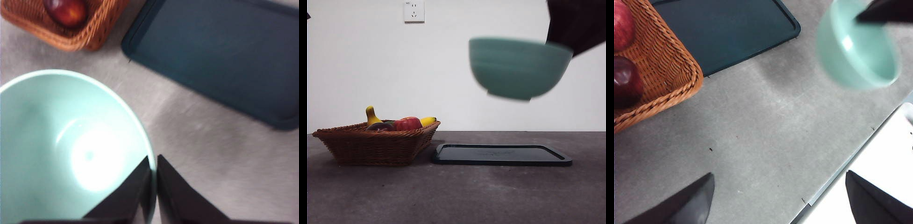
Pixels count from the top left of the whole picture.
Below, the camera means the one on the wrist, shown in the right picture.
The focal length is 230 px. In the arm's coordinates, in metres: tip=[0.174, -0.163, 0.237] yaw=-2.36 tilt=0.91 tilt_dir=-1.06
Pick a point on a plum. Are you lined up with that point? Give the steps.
Plum: at (626, 81)
Spot straight below the gripper: (727, 221)
Error right in the picture ≈ -0.140 m
Error up in the picture ≈ 0.140 m
Picture right, in the arm's axes = (cos(yaw), sin(yaw)) = (cos(-2.36), sin(-2.36)) = (-0.710, -0.704)
Picture up, in the arm's axes = (-sin(yaw), cos(yaw)) = (0.704, -0.710)
Move = error right * picture right + error up * picture up = -0.140 * (-0.710, -0.704) + 0.140 * (0.704, -0.710) = (0.198, -0.001) m
New position = tip + move = (0.174, -0.163) + (0.198, -0.001) = (0.372, -0.164) m
Distance to move = sqrt(0.198^2 + (-0.001)^2) = 0.198 m
Lined up (within 0.02 m)? 0.198 >= 0.02, so no
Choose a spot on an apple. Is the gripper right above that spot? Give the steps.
Apple: at (621, 25)
Spot straight below the gripper: (727, 221)
Error right in the picture ≈ -0.163 m
Error up in the picture ≈ 0.210 m
Picture right, in the arm's axes = (cos(yaw), sin(yaw)) = (cos(-2.36), sin(-2.36)) = (-0.710, -0.704)
Picture up, in the arm's axes = (-sin(yaw), cos(yaw)) = (0.704, -0.710)
Move = error right * picture right + error up * picture up = -0.163 * (-0.710, -0.704) + 0.210 * (0.704, -0.710) = (0.264, -0.034) m
New position = tip + move = (0.174, -0.163) + (0.264, -0.034) = (0.438, -0.197) m
Distance to move = sqrt(0.264^2 + (-0.034)^2) = 0.266 m
Lined up (within 0.02 m)? 0.266 >= 0.02, so no
